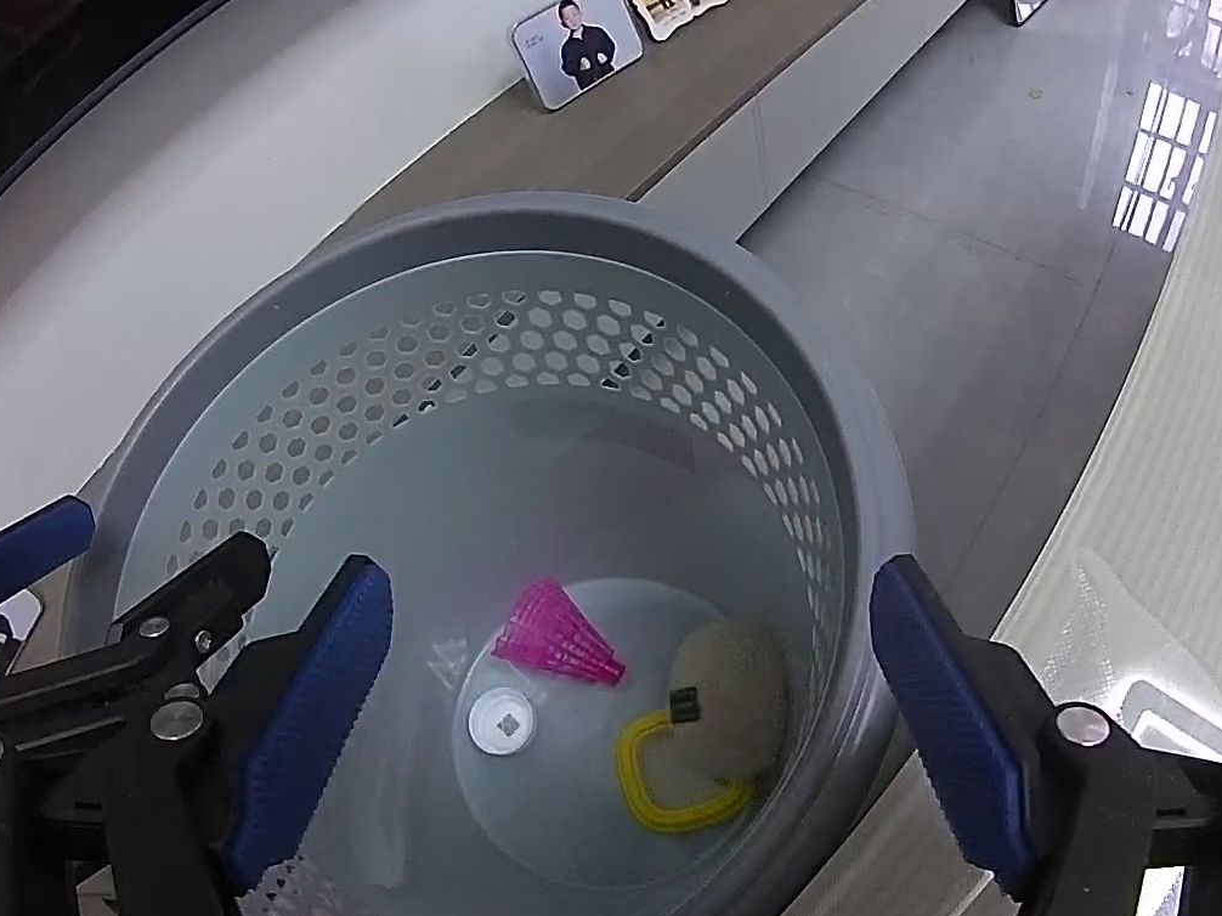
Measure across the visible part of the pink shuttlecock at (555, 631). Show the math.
True size ~ 6.8 cm
Opposite edges: (512, 612), (622, 661)
Apparent size = sqrt((622 - 512)**2 + (661 - 612)**2) = 120 px
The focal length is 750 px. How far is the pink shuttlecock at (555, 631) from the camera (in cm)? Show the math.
Depth = focal length * true size / apparent size = 750 * 6.8 / 120 = 42.5 cm
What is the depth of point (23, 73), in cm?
43.8
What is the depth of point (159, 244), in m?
0.684
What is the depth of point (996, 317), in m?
1.028
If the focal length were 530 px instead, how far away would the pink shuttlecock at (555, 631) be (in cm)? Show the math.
Depth = focal length * true size / apparent size = 530 * 6.8 / 120 = 30.0 cm
